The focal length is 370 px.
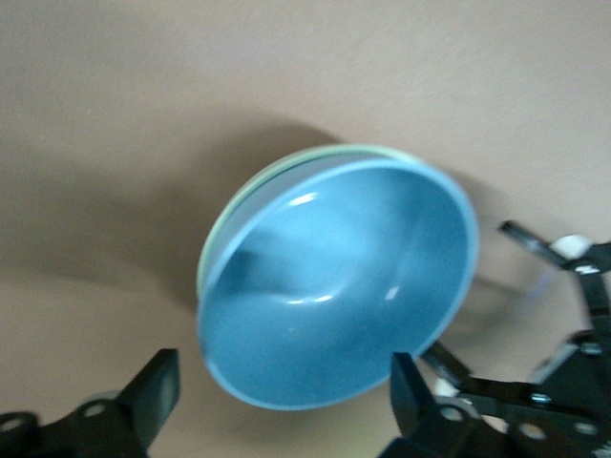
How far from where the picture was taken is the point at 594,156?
0.784 feet

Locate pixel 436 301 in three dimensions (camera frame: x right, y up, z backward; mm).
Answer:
(67, -36, -194)

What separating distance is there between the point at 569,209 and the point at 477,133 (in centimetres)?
10.0

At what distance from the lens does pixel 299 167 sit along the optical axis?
0.479 feet

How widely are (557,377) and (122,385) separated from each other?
26.0 cm

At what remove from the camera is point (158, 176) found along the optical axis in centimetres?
19.0

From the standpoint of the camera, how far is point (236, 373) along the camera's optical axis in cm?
16.8

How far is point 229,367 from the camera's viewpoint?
0.166 meters

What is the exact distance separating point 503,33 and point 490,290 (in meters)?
0.172

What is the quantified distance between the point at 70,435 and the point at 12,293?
0.478 feet

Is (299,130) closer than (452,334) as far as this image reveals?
Yes

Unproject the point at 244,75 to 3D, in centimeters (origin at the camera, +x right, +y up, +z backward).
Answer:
(-3.1, 7.6, -17.8)

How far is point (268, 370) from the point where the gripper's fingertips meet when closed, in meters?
0.025

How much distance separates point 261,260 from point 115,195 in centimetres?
8.3

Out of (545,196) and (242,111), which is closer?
(242,111)

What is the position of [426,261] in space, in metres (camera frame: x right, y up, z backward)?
(0.063, -0.015, -0.198)

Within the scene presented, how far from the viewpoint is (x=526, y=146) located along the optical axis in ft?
0.741

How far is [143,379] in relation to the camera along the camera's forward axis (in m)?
0.126

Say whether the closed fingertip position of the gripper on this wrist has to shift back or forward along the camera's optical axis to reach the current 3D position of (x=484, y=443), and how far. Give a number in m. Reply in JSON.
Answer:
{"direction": "back", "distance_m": 0.064}

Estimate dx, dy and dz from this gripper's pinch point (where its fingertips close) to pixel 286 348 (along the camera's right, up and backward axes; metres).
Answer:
(-0.001, 0.000, -0.036)

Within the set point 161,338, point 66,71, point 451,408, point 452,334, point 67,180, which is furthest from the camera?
point 452,334

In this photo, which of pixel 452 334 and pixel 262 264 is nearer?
pixel 262 264

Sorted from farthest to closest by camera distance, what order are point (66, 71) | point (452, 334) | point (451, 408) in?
1. point (452, 334)
2. point (66, 71)
3. point (451, 408)

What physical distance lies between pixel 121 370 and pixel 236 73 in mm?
198

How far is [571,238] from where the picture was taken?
0.658 ft

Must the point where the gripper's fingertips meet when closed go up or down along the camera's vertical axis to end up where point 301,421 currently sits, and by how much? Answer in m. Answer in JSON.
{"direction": "down", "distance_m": 0.089}

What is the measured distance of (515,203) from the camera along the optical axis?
24.3cm
